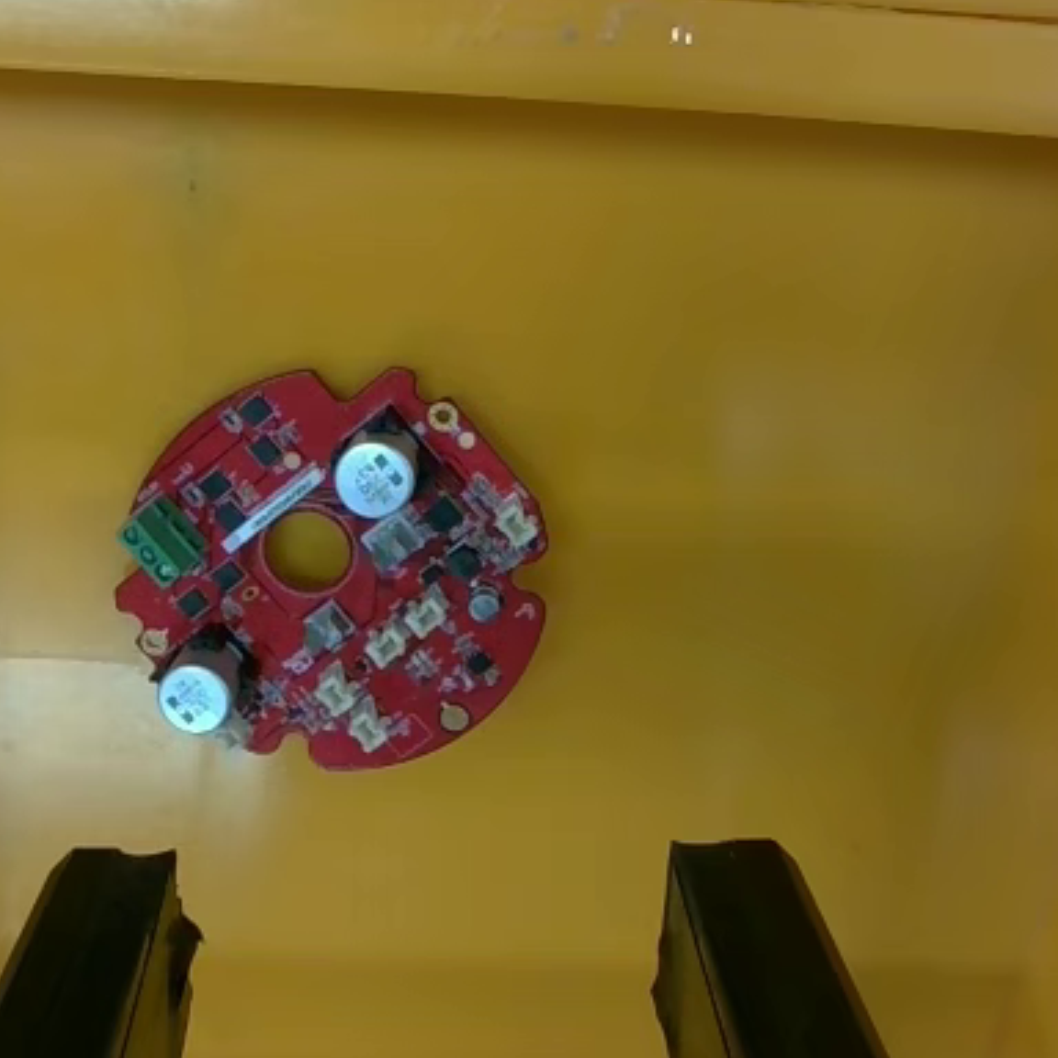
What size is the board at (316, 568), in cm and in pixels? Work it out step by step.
Physical span: about 8.3 cm
Opposite edges: (136, 568), (519, 568)
Span in the image = 519 - 136 = 383 px
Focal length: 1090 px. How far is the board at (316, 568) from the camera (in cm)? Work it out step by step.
Distance from the camera = focal length * physical span / span in the image = 1090 * 8.3 / 383 = 23.6 cm
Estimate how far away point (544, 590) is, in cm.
25.0
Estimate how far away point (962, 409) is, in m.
0.24
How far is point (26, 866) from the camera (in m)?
0.28
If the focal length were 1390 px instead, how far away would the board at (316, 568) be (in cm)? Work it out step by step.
Distance from the camera = focal length * physical span / span in the image = 1390 * 8.3 / 383 = 30.1 cm
